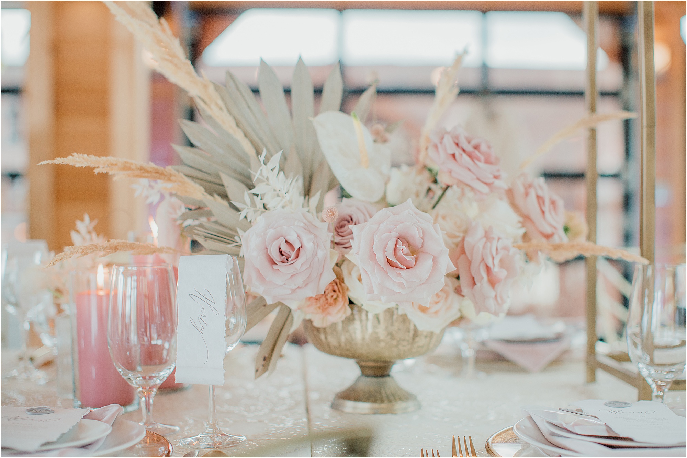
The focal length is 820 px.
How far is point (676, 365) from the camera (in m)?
1.043
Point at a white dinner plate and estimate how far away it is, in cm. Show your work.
Pixel: (79, 435)
Edge pixels: (35, 450), (108, 425)
Size in pixels = √((108 − 35)² + (450 − 425)²) = 77 px
Physical size ≈ 8.3 cm
Distance = focal length × physical size / size in pixels = 820 × 8.3 / 77 = 88.4 cm
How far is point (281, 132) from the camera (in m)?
1.166
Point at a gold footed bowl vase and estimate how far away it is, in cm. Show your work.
Pixel: (374, 356)
Edge pixels: (351, 304), (397, 413)
Size in pixels = √((397 − 351)² + (413 − 304)²) = 118 px
Physical size ≈ 16.3 cm
Distance = focal length × physical size / size in pixels = 820 × 16.3 / 118 = 113.3 cm
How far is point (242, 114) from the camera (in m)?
1.155
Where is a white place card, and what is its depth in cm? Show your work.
Pixel: (201, 317)
Edge pixels: (198, 383), (205, 254)
Size in pixels = √((205 − 198)² + (383 − 254)²) = 129 px
Physical size ≈ 14.7 cm
Distance = focal length × physical size / size in pixels = 820 × 14.7 / 129 = 93.4 cm
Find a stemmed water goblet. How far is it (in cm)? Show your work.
Pixel: (231, 341)
Edge pixels: (209, 447), (235, 259)
Size in pixels = √((235 − 209)² + (447 − 259)²) = 190 px
Physical size ≈ 22.4 cm
Distance = focal length × physical size / size in pixels = 820 × 22.4 / 190 = 96.7 cm
